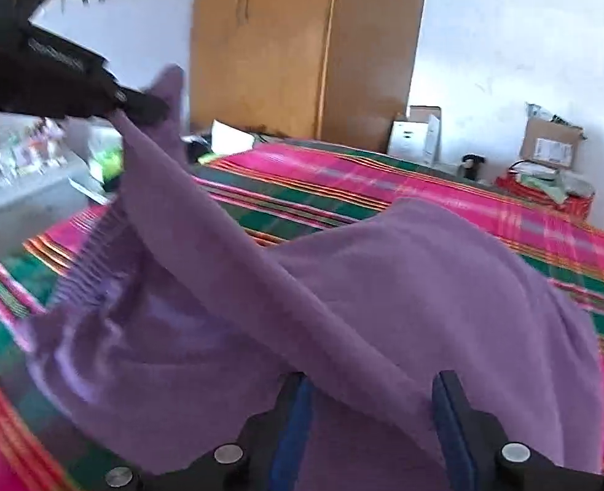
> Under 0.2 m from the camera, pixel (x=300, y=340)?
yes
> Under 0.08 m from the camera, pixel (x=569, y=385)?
no
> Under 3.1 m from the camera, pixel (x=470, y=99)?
yes
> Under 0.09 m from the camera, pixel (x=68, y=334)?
no
